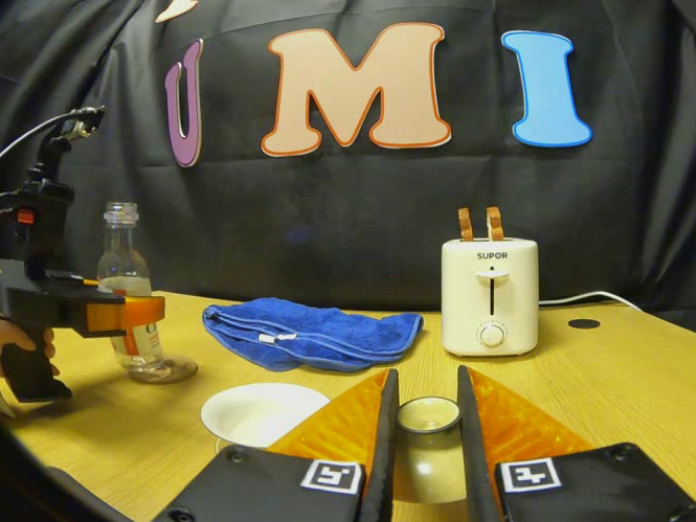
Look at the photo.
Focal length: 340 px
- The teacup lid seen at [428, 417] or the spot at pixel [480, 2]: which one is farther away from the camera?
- The spot at pixel [480, 2].
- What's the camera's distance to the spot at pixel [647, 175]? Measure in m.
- 0.472 meters.
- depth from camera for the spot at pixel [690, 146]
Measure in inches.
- 15.0 inches.
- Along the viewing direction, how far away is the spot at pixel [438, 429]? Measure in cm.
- 10.6 centimeters.
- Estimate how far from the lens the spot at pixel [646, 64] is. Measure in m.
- 0.410 meters.
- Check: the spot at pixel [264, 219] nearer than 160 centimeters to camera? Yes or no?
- Yes.
